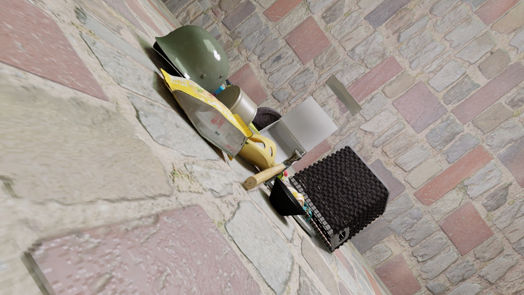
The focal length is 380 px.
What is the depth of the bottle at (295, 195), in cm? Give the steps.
Edges: (287, 185), (303, 206)
Physical size ≈ 7.6 cm
Size in the image = sqrt((303 - 287)^2 + (206 - 185)^2) = 26 px
Depth = focal length * physical size / size in the image = 380 * 7.6 / 26 = 111.1 cm
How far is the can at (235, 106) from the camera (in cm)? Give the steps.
Edges: (221, 90), (252, 120)
Physical size ≈ 11.8 cm
Size in the image = sqrt((252 - 221)^2 + (120 - 90)^2) = 43 px
Depth = focal length * physical size / size in the image = 380 * 11.8 / 43 = 104.3 cm
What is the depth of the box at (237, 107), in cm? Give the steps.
Edges: (214, 95), (250, 128)
Physical size ≈ 16.3 cm
Size in the image = sqrt((250 - 214)^2 + (128 - 95)^2) = 49 px
Depth = focal length * physical size / size in the image = 380 * 16.3 / 49 = 126.4 cm
